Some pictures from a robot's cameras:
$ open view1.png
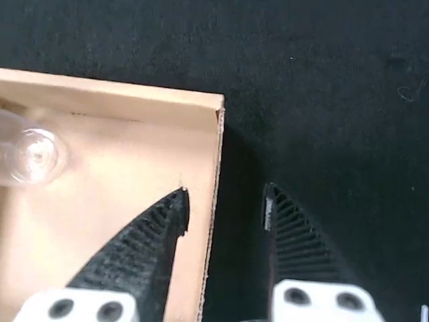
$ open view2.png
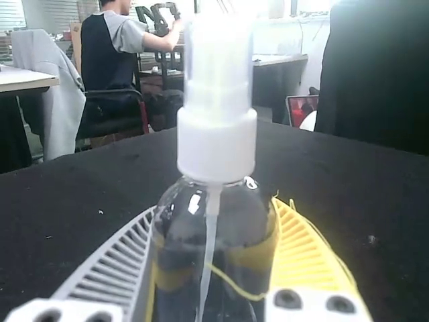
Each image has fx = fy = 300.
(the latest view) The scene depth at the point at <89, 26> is 156.3 cm.
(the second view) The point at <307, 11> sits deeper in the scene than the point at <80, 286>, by 208.4 cm.
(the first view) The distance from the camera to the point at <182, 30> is 20.1 cm.
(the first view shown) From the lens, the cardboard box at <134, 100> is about 14.7 cm away.
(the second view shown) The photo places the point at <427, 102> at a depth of 46.9 cm.
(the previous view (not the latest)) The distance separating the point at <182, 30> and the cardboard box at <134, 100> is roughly 8.0 cm.
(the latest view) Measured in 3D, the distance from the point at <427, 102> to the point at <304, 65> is 180.1 cm.
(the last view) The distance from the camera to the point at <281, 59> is 201.8 cm.
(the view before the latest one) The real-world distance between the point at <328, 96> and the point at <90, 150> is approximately 15.5 cm.
